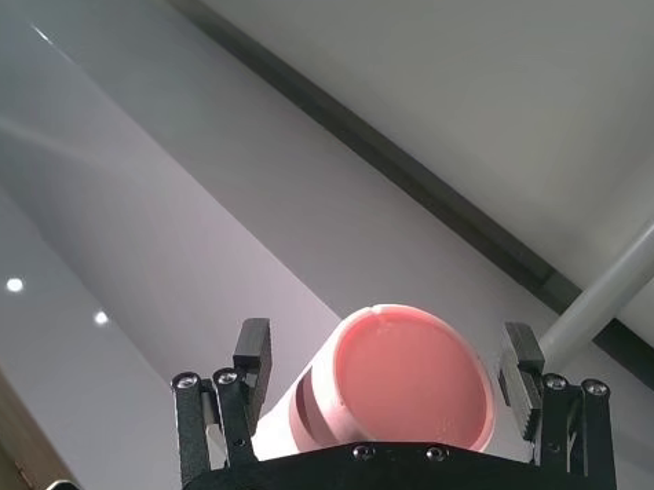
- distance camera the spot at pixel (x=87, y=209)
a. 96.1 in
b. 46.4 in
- b
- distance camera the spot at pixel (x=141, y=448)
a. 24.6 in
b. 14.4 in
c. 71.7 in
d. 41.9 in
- d
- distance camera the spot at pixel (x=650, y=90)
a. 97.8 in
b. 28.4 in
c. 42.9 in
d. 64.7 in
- b
